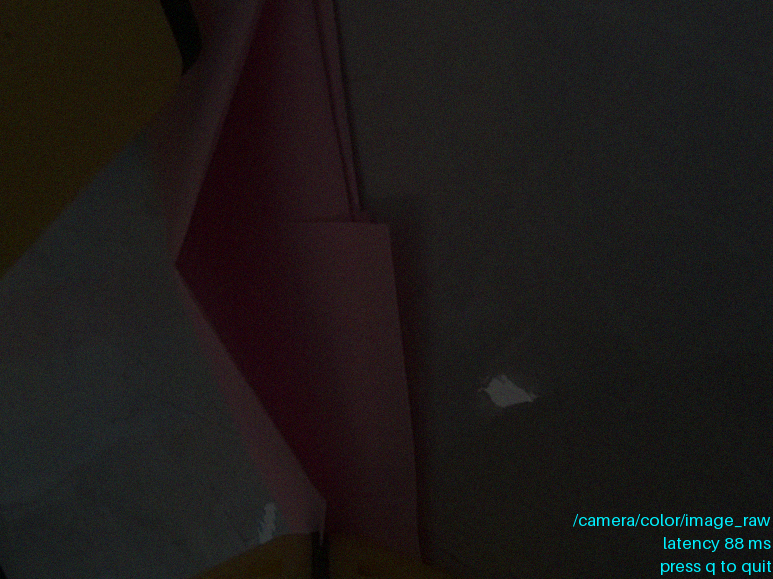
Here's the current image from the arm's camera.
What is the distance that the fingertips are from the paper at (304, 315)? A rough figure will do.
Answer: Roughly 4 cm.
